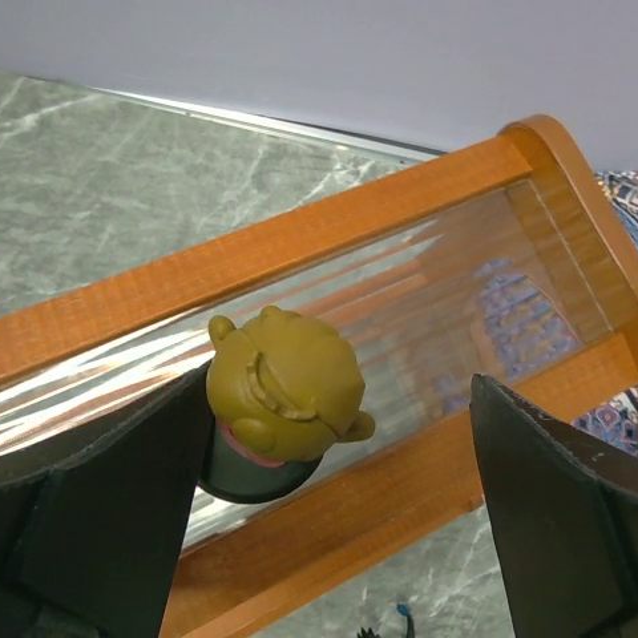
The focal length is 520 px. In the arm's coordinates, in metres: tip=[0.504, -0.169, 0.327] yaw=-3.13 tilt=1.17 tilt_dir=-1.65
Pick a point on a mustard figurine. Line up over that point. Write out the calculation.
Mustard figurine: at (286, 382)
Going straight down, the gripper lands at: (341, 384)
Error right in the image ≈ -0.017 m
Error up in the image ≈ -0.004 m
Image right, in the arm's axes = (cos(yaw), sin(yaw)) = (cos(-3.13), sin(-3.13)) = (-1.000, -0.012)
Image up, in the arm's axes = (-sin(yaw), cos(yaw)) = (0.012, -1.000)
Move = error right · image right + error up · image up = -0.017 · (-1.000, -0.012) + (-0.004) · (0.012, -1.000) = (0.017, 0.004) m
New position = tip + move = (0.504, -0.169) + (0.017, 0.004) = (0.521, -0.165) m
Distance to move = √(0.017² + 0.004²) = 0.017 m
Lined up before the move (within 0.02 m)? 0.017 < 0.02, so yes
